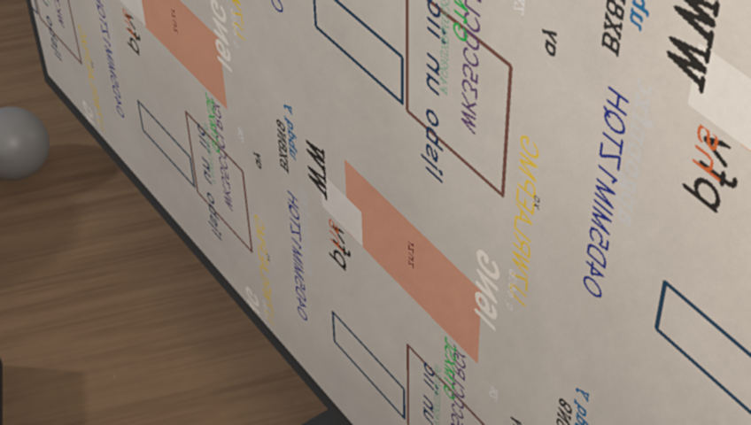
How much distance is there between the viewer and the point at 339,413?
56.8 cm

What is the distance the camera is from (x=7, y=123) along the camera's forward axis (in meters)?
0.811

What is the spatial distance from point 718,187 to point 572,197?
0.183 feet

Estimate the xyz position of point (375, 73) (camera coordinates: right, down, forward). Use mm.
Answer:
(0, -40, 411)

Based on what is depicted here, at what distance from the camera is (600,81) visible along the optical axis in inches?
12.60

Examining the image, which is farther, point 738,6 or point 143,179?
point 143,179

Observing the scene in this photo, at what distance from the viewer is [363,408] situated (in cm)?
54.2

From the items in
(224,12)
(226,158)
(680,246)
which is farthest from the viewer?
(226,158)

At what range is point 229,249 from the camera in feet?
1.947

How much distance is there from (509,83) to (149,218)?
49.1cm

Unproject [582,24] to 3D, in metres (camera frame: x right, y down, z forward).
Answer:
(0.046, -0.042, 0.317)

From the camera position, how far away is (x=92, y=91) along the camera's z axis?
26.08 inches

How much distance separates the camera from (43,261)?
2.599 ft

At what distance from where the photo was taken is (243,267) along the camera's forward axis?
58.9cm

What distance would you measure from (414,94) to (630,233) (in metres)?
0.087

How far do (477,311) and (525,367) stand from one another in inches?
0.90

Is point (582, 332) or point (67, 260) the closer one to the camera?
point (582, 332)
